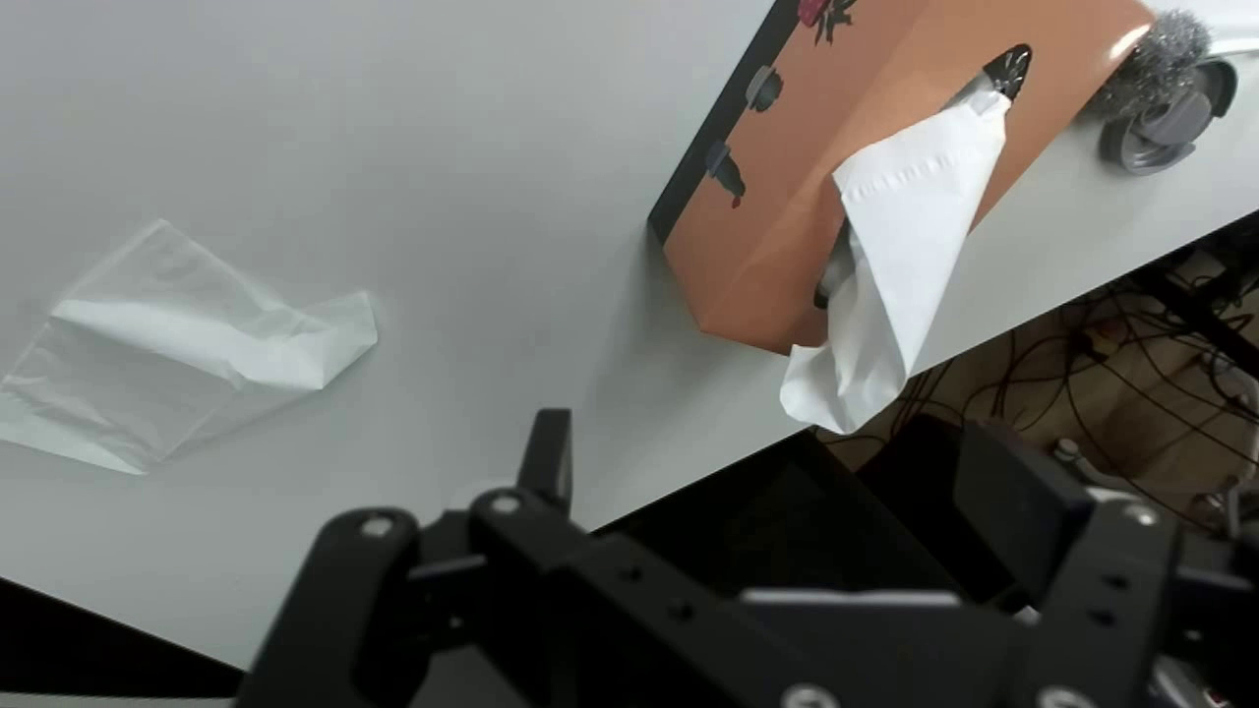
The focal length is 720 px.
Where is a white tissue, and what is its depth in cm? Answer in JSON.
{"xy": [914, 206], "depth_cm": 31.6}
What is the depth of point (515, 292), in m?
0.51
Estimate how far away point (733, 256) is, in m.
0.39
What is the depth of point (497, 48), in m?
0.40
